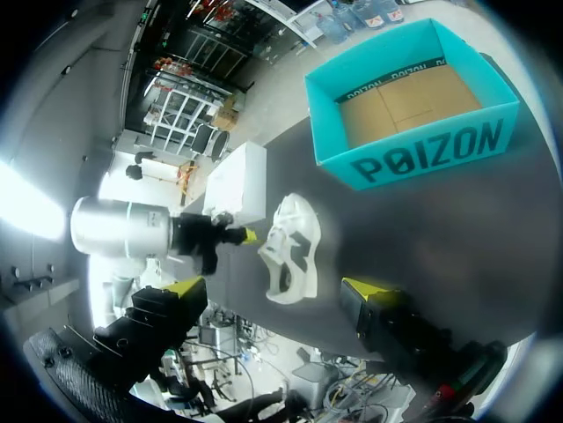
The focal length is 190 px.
### How far away does the point at (292, 353) sit from the point where this was shot? Tell me briefly.
Roughly 1286 millimetres from the viewpoint.

### ok so the point at (189, 222) and the point at (304, 139), which one is further away from the camera in this shot
Answer in a sentence.
The point at (304, 139) is the farther one.

### What's the distance between the point at (359, 181) and the point at (292, 353)? Tell me briefly.
Just about 1592 millimetres.

### Tell me if the point at (339, 145) is nearer to the camera than 800 millimetres. Answer yes or no.
yes

### Say how much deeper the point at (290, 370) sits than the point at (413, 249). Tell me briefly.
Around 963 millimetres, I think.

### If you measured straight from the point at (189, 222) to the point at (304, 139) with a ruler, what would you get? Tell me briefly.
roughly 437 millimetres

